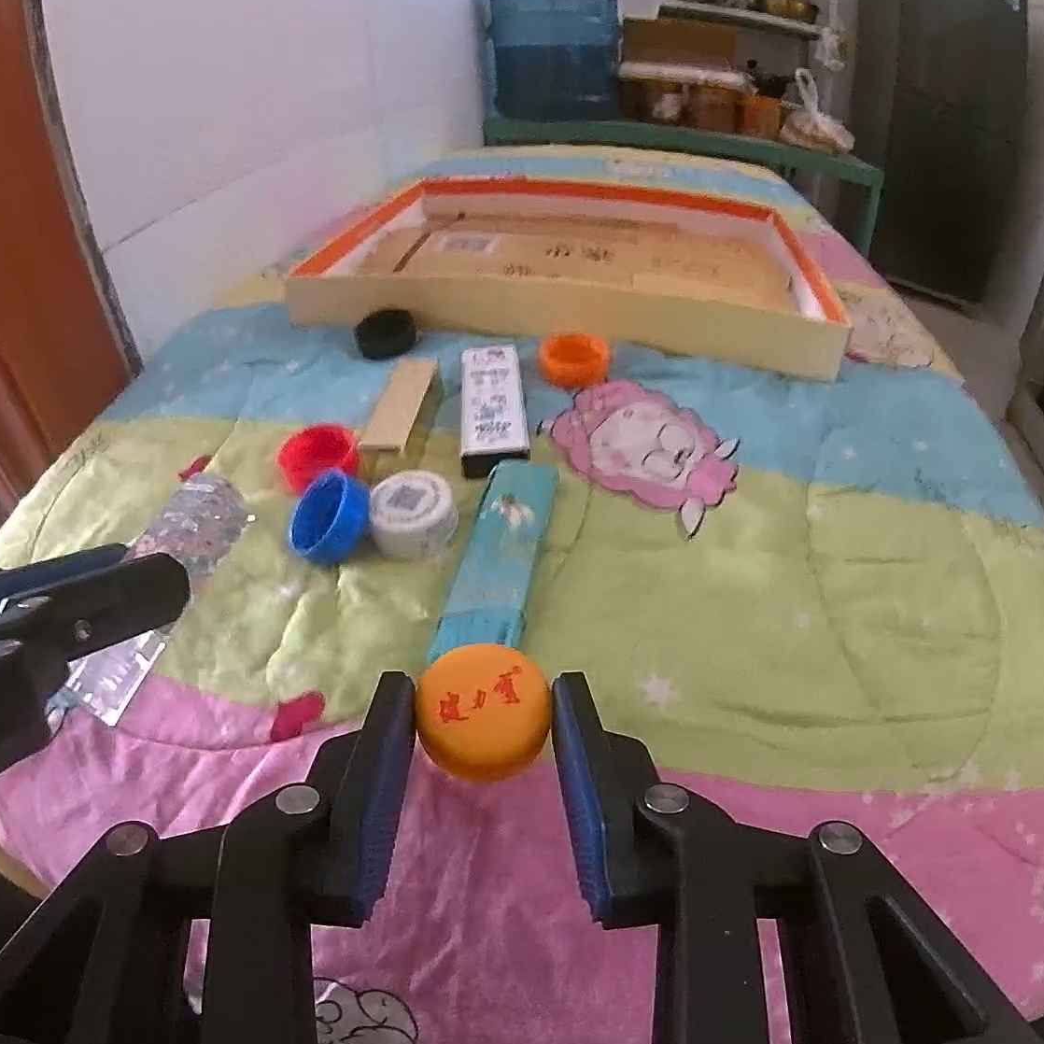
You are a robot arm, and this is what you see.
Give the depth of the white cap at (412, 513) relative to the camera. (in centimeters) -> ~18.2 centimeters.
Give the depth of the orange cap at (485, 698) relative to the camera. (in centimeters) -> ~11.5 centimeters.
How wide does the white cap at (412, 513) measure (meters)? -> ~0.028 meters.
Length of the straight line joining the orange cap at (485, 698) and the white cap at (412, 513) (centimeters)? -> ~8.2 centimeters.
